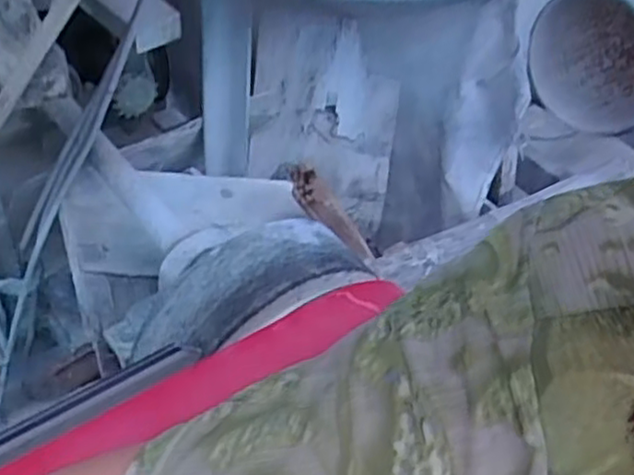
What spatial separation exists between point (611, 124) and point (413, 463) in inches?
52.87

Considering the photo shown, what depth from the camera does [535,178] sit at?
187.7cm

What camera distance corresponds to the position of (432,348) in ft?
0.71

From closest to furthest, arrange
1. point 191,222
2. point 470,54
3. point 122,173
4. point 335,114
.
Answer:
1. point 122,173
2. point 191,222
3. point 470,54
4. point 335,114

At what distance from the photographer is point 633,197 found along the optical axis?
20.0cm

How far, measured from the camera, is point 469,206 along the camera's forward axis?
1496 mm

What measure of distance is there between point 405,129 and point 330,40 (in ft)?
0.82

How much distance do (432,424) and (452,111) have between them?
1288mm

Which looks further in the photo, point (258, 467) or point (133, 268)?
point (133, 268)

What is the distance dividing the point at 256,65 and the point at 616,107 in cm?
74.8

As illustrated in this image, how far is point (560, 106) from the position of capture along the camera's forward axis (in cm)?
142.5

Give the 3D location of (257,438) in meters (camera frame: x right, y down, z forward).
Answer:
(-0.020, 0.068, 0.246)

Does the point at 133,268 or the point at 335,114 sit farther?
the point at 335,114

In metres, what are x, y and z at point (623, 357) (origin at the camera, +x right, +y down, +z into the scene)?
(0.078, 0.031, 0.185)

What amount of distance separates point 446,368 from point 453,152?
1287 mm

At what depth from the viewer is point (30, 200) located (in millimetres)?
998

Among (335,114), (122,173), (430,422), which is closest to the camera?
(430,422)

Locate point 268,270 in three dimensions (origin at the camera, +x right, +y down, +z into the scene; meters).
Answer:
(-0.044, 0.030, 0.659)

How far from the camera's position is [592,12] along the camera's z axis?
54.17 inches

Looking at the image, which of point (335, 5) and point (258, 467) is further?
point (335, 5)

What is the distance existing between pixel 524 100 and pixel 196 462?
4.211ft

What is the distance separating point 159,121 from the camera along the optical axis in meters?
1.17

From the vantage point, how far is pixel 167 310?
0.66 m
